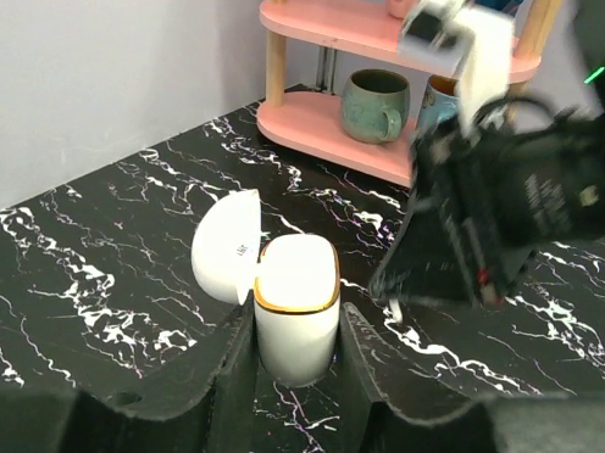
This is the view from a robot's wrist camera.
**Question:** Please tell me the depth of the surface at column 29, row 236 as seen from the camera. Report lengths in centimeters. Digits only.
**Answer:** 58.4

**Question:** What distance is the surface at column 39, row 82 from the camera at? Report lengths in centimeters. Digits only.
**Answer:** 58.4

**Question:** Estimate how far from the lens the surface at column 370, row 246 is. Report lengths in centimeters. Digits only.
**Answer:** 61.1

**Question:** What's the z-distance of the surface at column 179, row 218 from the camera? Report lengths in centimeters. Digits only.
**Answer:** 62.9

